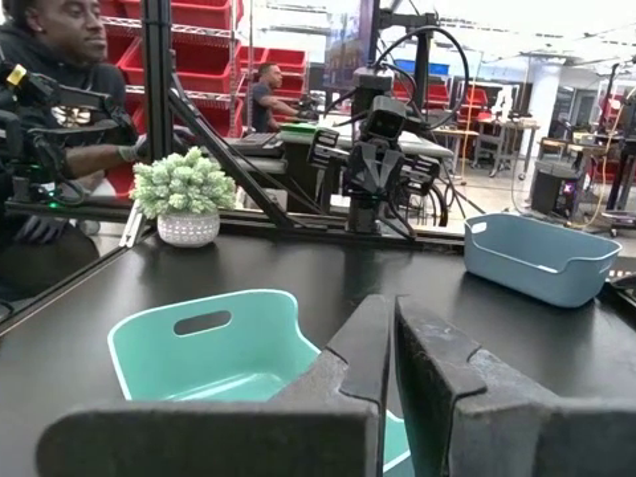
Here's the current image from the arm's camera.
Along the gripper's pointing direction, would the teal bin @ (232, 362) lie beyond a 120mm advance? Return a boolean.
True

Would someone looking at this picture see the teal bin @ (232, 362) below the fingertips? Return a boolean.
True

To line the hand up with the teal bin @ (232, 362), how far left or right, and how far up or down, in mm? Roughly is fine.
109 left and 174 down

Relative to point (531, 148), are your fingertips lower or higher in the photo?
Lower

